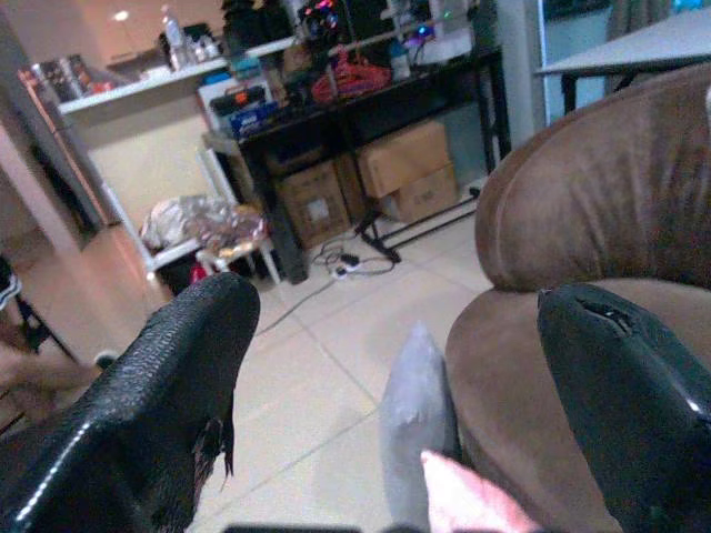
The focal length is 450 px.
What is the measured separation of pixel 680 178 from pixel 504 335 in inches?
15.70

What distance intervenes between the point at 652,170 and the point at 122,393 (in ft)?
3.054

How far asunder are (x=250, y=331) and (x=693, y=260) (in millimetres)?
908

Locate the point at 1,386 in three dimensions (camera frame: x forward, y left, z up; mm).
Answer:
(1137, 905, -307)

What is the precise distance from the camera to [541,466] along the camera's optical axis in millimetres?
586

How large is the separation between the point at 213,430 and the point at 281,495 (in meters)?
1.157

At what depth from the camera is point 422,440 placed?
716mm

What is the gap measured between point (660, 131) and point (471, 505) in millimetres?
695

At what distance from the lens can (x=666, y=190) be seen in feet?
2.560

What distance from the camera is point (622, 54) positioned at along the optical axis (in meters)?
1.078

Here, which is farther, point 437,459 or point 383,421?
point 383,421

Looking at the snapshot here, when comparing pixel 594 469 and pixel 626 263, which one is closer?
pixel 594 469

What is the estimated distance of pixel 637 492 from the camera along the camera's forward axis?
70 millimetres

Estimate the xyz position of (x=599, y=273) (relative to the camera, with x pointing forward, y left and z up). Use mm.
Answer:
(880, -469, -16)

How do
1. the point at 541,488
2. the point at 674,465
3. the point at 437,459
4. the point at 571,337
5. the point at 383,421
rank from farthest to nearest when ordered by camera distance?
the point at 383,421 → the point at 437,459 → the point at 541,488 → the point at 571,337 → the point at 674,465

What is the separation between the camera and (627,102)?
0.827 m

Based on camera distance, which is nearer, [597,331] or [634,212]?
[597,331]

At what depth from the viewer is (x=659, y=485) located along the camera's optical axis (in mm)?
66

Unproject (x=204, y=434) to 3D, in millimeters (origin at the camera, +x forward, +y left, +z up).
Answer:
(71, 24, -27)

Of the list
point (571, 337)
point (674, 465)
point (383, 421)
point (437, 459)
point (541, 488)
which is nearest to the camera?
point (674, 465)

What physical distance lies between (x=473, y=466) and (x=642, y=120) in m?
0.677

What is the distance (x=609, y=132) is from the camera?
32.48 inches

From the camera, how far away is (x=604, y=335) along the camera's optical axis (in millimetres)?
78
